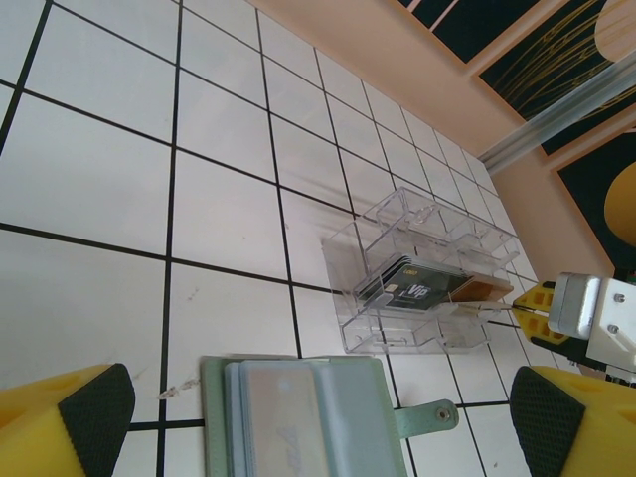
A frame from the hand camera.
in-hand camera vertical offset from the tool axis to the pale credit card at (283,417) (centimeters; positive means up) = -13.2
L/R of the pale credit card at (283,417) w.r.t. gripper = left
the pale credit card at (283,417) ahead of fingertips along the approach axis (centimeters) = 9.8
